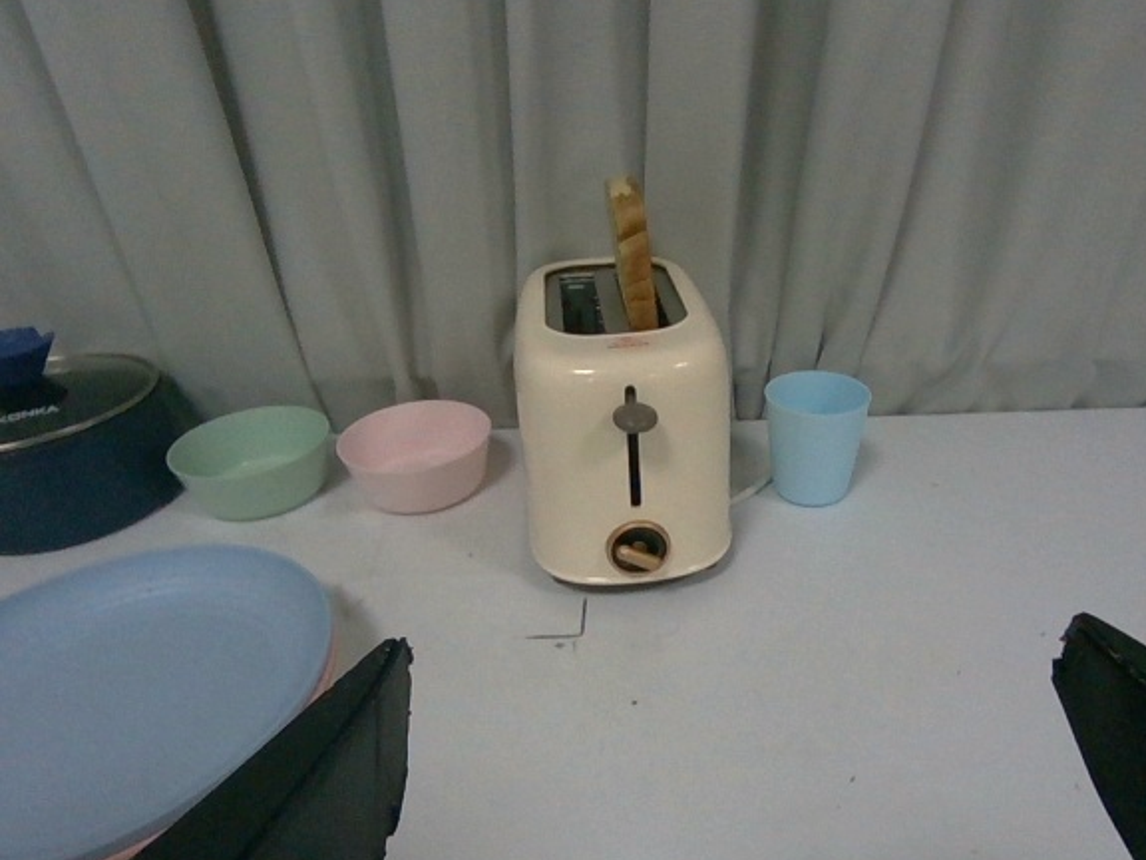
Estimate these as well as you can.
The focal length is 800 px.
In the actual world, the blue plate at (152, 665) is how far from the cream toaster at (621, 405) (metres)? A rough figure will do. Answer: Going straight from the blue plate at (152, 665) to the cream toaster at (621, 405) covers 0.31 m.
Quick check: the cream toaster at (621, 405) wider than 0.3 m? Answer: No
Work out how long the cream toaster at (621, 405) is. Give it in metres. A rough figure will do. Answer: Judging from the image, the cream toaster at (621, 405) is about 0.19 m long.
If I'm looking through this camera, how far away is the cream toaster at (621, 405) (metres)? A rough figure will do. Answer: The photo places the cream toaster at (621, 405) at a depth of 0.44 m.
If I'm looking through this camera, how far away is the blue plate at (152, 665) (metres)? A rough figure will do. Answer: The depth at the blue plate at (152, 665) is 0.45 m.
